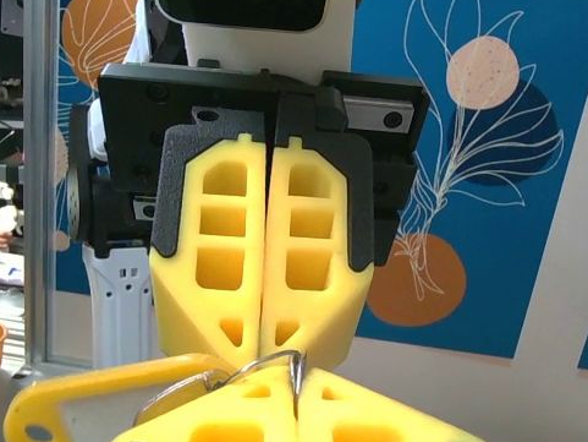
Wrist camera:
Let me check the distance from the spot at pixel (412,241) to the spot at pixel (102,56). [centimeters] 54.2 centimeters.
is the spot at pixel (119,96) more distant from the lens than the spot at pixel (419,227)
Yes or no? No.
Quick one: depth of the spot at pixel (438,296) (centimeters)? 76.9 centimeters.
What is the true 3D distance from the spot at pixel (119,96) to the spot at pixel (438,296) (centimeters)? 71.1 centimeters.
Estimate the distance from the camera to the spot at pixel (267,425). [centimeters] 7.0 centimeters.
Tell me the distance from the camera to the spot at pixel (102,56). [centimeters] 69.9 centimeters.
